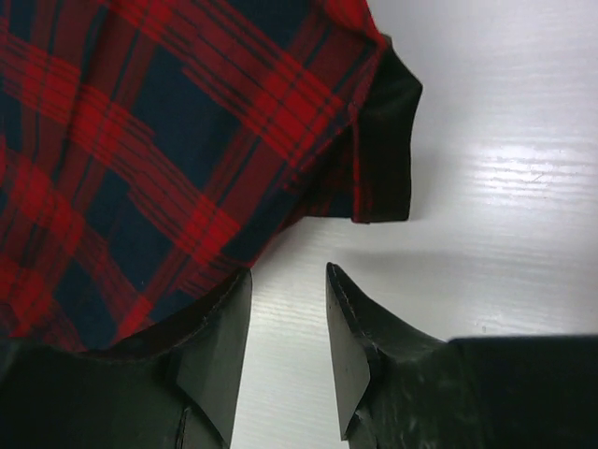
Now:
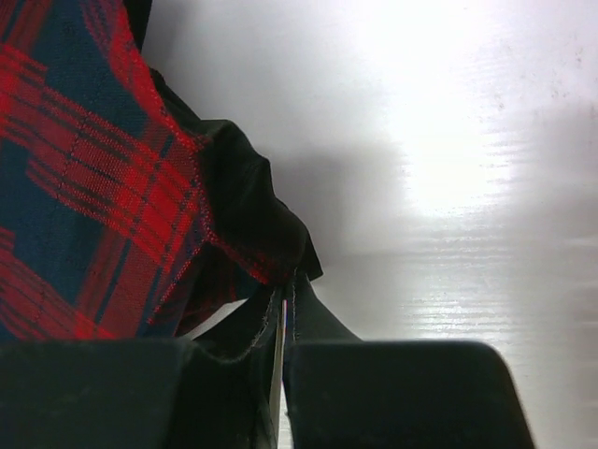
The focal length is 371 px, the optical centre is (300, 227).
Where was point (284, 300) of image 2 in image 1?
on the gripper
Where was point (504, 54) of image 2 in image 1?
out of view
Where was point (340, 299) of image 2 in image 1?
[425, 217]
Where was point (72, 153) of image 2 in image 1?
[225, 56]
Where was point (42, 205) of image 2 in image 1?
[192, 100]
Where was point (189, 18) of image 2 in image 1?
out of view
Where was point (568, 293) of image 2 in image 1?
out of view
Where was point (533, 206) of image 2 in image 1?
out of view
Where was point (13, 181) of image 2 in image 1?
[171, 79]
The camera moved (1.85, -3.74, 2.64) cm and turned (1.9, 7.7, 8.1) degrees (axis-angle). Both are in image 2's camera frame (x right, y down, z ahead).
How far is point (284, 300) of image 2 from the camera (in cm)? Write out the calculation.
In image 1: it moves with the camera, so can't triangulate
Depth ≈ 10.6 cm
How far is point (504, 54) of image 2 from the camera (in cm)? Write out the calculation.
In image 1: out of view, so can't triangulate
Depth ≈ 14.3 cm
